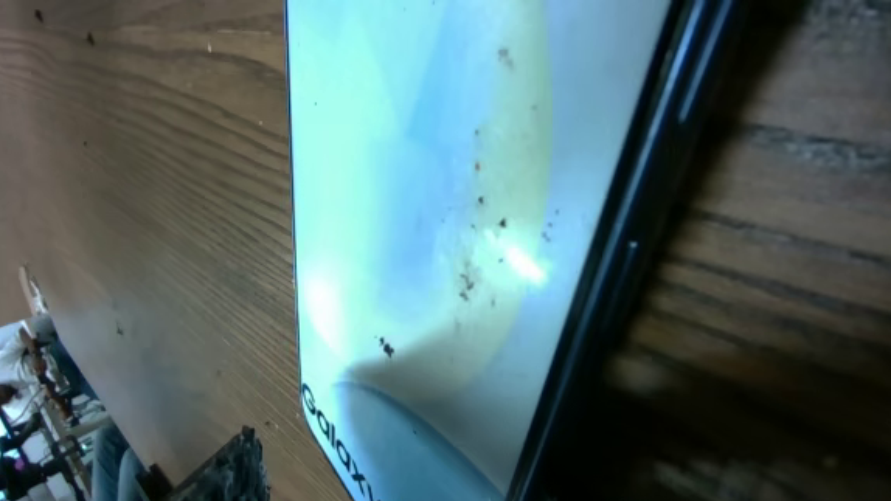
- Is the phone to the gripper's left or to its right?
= right
